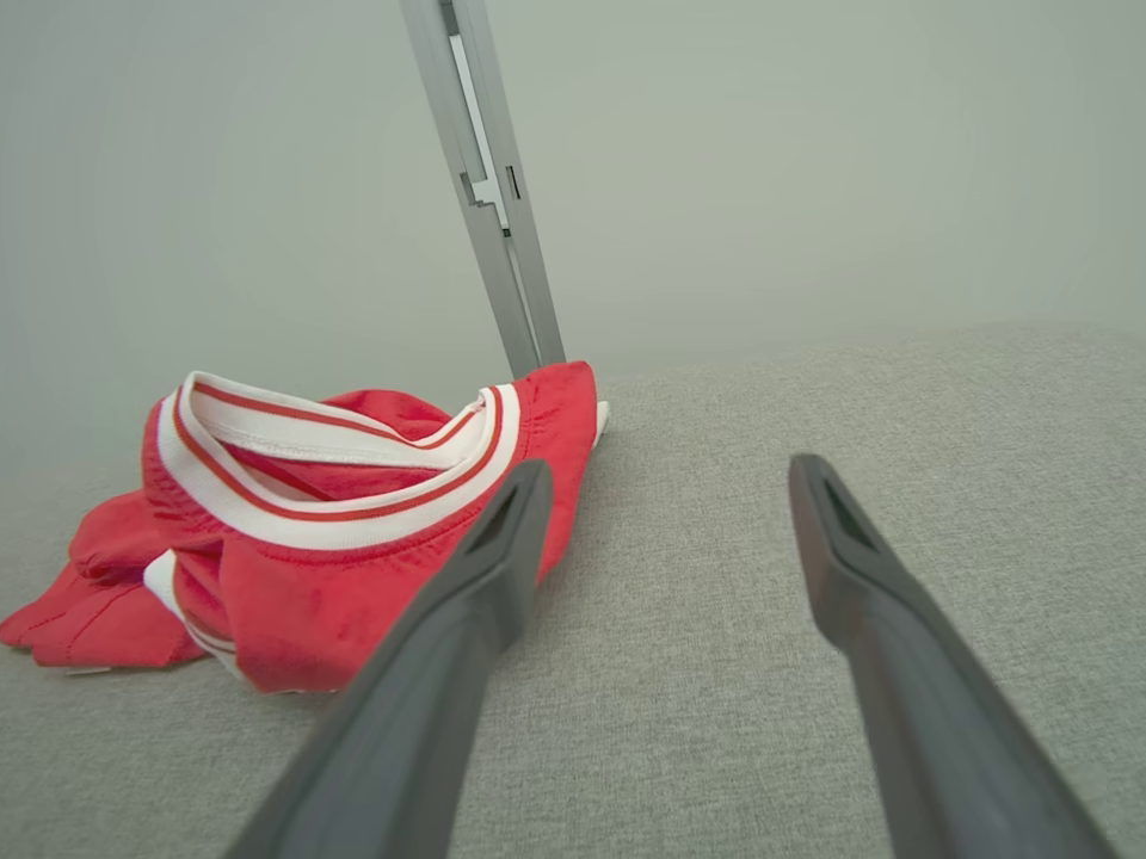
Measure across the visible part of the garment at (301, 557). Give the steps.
True size ~ 10.3 cm
Endpoints: (297, 398), (305, 689)
Size in the image = sqrt((305 - 297)**2 + (689 - 398)**2) = 291 px
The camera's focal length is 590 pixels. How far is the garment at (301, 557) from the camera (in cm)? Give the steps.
Depth = focal length * true size / size in the image = 590 * 10.3 / 291 = 20.9 cm
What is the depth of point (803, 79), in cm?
61.2
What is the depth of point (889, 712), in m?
0.07
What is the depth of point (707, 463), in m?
0.33
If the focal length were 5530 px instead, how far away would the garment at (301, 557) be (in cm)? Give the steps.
Depth = focal length * true size / size in the image = 5530 * 10.3 / 291 = 195.7 cm
